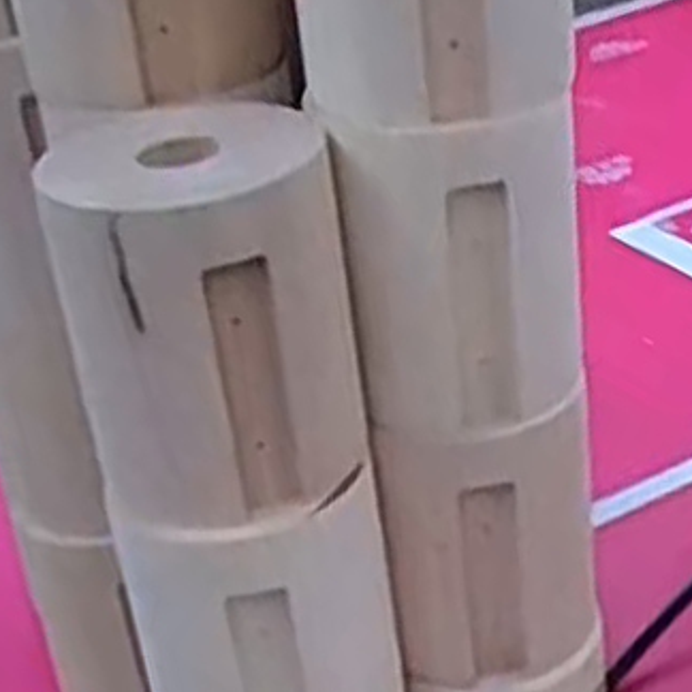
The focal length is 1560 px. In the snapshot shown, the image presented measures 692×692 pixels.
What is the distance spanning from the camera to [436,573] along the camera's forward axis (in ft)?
1.62

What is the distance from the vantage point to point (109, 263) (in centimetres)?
41.4

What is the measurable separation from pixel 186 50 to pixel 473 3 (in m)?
0.10

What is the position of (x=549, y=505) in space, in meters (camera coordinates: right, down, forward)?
(0.066, 0.051, 0.500)

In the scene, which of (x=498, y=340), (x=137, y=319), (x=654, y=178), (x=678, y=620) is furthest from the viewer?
(x=654, y=178)

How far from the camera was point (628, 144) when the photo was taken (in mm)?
1225

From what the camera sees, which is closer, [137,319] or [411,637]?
[137,319]

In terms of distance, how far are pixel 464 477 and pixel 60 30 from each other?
0.18m

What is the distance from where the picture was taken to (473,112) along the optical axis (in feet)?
1.45

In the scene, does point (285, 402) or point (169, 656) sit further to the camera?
point (169, 656)

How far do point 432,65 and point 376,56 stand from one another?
1.6cm

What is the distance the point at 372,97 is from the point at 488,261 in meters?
0.06

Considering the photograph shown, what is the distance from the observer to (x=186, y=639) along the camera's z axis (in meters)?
0.48

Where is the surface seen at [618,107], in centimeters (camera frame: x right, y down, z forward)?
(22.5, -19.7, 127.5)

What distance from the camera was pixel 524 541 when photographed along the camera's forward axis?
1.628 feet

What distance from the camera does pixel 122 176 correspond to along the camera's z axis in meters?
0.44

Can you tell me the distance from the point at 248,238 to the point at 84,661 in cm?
31.7

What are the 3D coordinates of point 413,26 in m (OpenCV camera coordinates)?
(0.019, -0.088, 0.432)

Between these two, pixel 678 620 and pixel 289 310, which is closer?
pixel 289 310

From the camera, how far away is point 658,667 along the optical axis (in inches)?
25.43

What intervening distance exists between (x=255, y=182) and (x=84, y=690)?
343 mm

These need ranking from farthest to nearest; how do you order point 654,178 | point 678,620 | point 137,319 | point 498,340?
point 654,178 → point 678,620 → point 498,340 → point 137,319

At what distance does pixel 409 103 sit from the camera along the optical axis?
1.442ft
